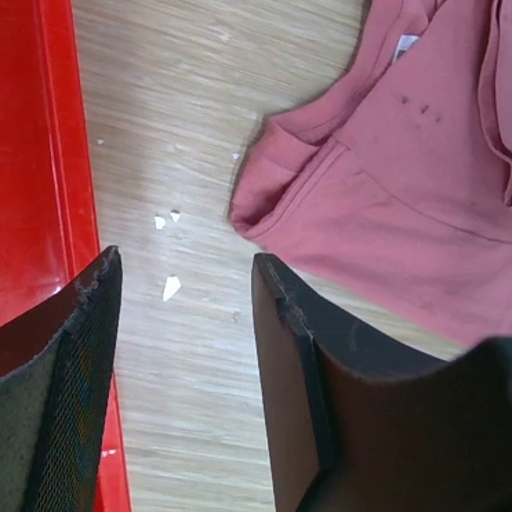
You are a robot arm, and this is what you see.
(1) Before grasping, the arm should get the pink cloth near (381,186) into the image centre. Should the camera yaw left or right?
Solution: right
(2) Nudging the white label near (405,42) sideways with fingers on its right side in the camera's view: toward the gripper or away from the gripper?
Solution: toward the gripper
